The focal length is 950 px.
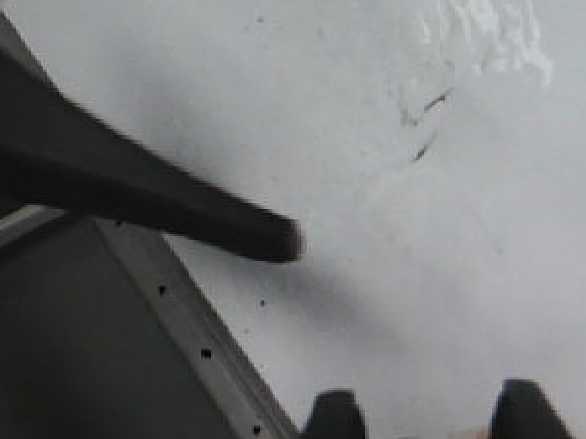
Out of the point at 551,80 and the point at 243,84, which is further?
the point at 243,84

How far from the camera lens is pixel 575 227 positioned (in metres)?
0.234

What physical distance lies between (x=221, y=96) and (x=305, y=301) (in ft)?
0.250

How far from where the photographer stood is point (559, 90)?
238 mm

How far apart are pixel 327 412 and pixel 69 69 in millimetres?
296

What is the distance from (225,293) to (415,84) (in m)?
0.097

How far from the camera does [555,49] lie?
23.9 cm

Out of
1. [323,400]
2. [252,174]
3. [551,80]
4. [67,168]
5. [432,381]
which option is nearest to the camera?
[323,400]

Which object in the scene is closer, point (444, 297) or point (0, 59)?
point (0, 59)

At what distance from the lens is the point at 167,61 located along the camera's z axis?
1.119 ft

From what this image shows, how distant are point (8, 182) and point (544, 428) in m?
0.126

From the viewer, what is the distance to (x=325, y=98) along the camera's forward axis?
29.1cm

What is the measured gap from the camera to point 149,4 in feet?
1.141

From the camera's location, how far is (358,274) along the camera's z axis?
0.280 metres

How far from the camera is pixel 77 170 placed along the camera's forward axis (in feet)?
0.554

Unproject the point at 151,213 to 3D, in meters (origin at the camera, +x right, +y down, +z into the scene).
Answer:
(-0.025, -0.001, 0.178)

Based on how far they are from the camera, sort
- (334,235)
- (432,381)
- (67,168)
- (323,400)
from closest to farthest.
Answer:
1. (323,400)
2. (67,168)
3. (432,381)
4. (334,235)

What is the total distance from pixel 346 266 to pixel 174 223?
0.113 meters

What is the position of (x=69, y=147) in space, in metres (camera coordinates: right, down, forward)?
(-0.037, -0.012, 0.169)

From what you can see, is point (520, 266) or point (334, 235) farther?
point (334, 235)

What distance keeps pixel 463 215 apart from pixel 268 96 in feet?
0.273

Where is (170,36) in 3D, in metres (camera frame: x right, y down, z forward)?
(-0.042, -0.064, 0.340)

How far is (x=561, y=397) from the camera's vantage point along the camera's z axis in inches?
9.26
